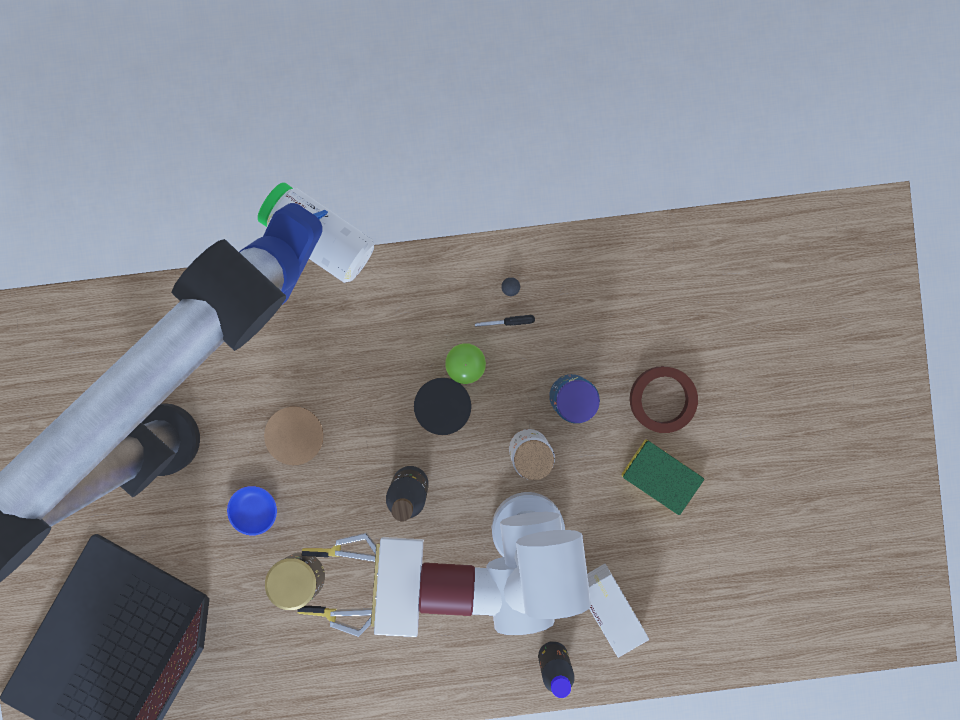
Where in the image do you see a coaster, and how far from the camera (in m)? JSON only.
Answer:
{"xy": [293, 435], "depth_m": 1.725}

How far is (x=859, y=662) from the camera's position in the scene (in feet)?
5.778

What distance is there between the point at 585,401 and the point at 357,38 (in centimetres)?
139.3

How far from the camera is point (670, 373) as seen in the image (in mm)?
1709

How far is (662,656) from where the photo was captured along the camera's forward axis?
1756mm

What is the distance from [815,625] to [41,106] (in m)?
2.133

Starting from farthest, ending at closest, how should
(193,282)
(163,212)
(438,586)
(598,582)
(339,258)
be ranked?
(163,212) → (598,582) → (438,586) → (339,258) → (193,282)

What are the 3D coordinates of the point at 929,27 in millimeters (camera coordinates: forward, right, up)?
(2634, 1118, 827)

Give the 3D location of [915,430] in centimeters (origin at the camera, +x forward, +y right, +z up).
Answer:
(174.3, 71.7, -11.6)

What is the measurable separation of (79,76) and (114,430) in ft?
5.774

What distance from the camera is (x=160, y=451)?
1524mm

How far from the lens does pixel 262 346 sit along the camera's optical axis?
5.648 ft

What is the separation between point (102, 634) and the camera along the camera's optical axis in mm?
1727

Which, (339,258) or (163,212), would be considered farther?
(163,212)

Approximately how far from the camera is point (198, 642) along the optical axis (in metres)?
1.560

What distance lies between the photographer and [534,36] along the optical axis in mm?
2621

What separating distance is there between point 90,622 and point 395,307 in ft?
2.346
